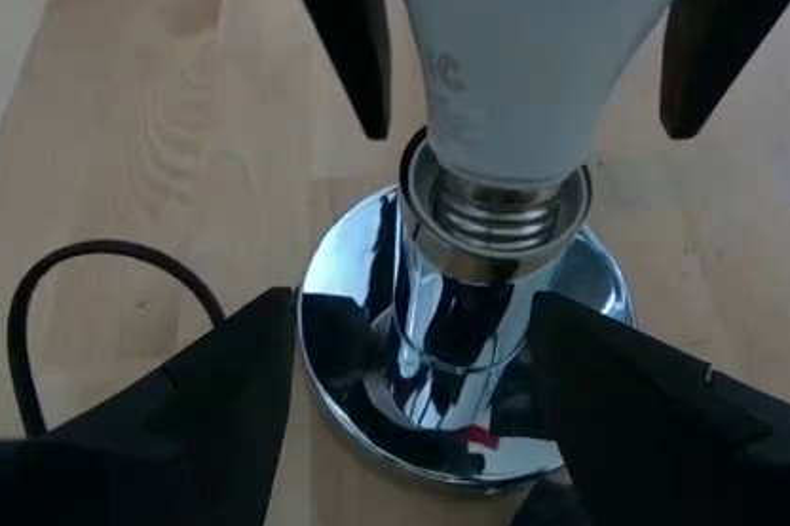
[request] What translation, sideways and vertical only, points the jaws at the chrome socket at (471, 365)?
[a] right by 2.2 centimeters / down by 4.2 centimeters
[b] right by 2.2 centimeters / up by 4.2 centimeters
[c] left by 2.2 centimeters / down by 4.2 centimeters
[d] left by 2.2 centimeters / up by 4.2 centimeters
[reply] [a] right by 2.2 centimeters / down by 4.2 centimeters
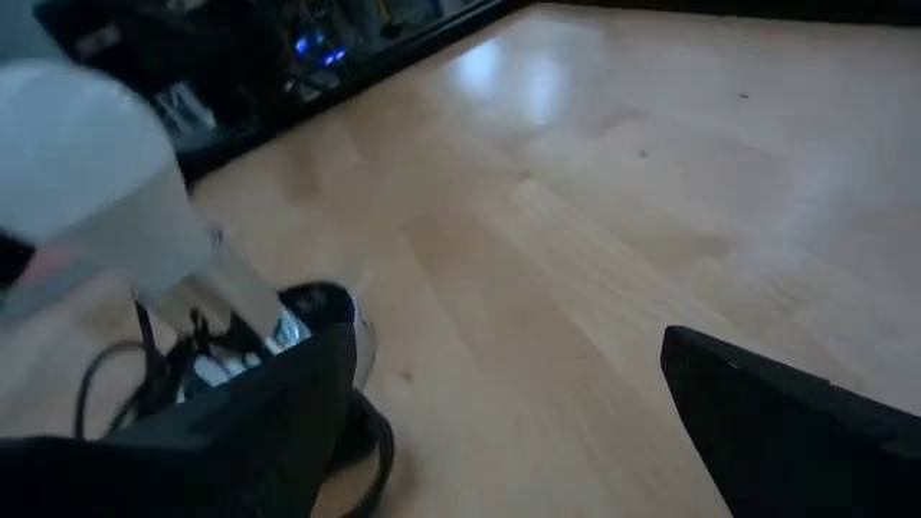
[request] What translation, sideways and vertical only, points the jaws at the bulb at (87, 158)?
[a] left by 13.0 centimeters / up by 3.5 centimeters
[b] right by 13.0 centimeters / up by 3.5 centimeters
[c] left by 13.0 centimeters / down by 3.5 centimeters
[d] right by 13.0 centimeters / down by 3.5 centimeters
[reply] [a] left by 13.0 centimeters / up by 3.5 centimeters
